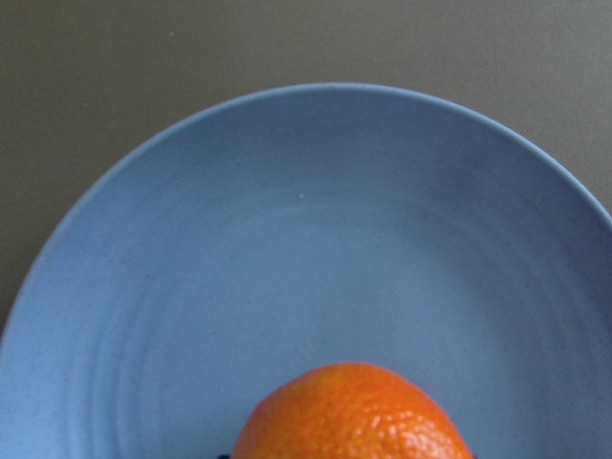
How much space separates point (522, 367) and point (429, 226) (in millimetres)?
62

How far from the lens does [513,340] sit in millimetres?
166

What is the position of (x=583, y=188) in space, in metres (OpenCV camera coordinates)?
(0.099, -0.014, 0.159)

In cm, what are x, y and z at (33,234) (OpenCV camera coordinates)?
(-11.4, 0.3, 18.3)

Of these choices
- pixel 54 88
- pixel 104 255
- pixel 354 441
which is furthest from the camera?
pixel 54 88

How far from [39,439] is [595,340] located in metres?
0.193

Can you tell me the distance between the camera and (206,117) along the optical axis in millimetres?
152

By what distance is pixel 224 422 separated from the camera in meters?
0.162

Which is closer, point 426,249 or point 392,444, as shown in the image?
point 392,444

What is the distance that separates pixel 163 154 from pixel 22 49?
98 millimetres

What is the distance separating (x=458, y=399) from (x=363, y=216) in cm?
7.6

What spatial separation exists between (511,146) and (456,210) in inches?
1.17

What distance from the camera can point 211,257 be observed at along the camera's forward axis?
0.168 meters

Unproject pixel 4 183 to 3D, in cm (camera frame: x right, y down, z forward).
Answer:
(-12.7, -1.9, 18.5)

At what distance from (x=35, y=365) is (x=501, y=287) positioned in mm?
166

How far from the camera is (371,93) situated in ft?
0.508

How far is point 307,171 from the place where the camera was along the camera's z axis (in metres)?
0.168

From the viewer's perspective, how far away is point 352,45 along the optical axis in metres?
0.192

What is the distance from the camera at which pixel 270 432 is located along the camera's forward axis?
109mm

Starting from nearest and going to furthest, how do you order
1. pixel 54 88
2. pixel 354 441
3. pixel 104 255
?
pixel 354 441 < pixel 104 255 < pixel 54 88

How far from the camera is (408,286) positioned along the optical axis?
0.169 meters

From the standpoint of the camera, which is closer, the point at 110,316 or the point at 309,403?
the point at 309,403

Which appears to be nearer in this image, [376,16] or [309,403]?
[309,403]
